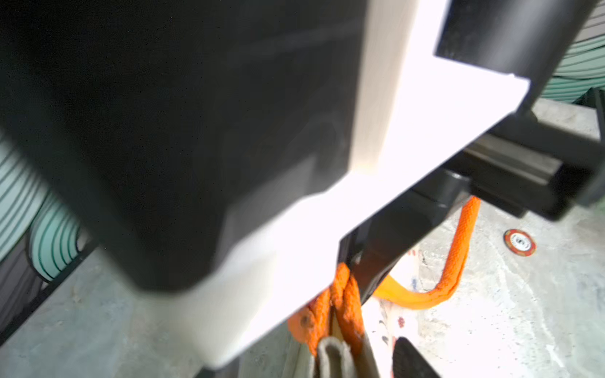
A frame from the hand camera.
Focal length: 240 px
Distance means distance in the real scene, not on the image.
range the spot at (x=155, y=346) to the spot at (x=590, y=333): 535 mm
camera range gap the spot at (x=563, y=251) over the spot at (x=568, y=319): 45 mm
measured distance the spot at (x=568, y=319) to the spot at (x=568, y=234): 123 mm
